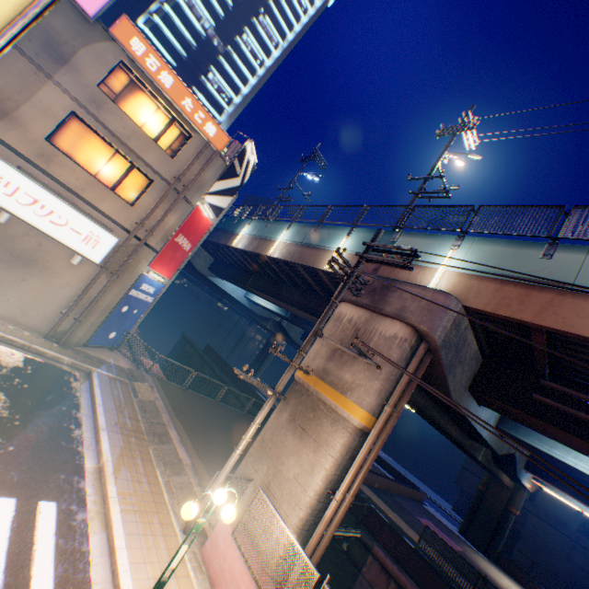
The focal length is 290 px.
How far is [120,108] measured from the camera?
1263cm

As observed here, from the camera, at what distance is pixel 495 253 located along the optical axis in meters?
9.13

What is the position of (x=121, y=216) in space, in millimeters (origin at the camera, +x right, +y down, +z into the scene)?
(-7939, -3559, 13477)

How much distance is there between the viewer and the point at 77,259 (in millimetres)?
12570

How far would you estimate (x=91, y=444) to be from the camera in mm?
8695

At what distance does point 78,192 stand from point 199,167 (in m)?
5.41

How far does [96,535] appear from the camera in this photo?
627 cm

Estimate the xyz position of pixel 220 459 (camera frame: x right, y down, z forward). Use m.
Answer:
(-3.00, 6.70, 11.95)

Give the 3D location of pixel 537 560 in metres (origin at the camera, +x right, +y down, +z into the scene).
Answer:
(26.14, 28.51, 31.62)

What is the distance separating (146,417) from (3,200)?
9.78 metres

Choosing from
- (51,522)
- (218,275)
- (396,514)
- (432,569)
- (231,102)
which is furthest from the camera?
(231,102)

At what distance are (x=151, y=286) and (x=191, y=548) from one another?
1243cm

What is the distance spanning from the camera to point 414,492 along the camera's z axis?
2998cm

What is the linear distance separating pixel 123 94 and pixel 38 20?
1111cm

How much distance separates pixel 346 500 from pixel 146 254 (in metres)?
13.2

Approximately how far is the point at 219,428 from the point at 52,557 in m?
9.77

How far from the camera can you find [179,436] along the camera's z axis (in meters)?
11.4

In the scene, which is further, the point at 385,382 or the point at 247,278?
the point at 247,278

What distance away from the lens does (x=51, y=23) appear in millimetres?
10797

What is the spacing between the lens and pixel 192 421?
44.8 ft

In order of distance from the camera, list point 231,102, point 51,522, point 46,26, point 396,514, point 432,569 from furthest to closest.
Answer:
point 231,102 > point 396,514 > point 432,569 > point 46,26 > point 51,522

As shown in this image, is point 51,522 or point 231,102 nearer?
point 51,522

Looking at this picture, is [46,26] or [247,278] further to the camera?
[247,278]
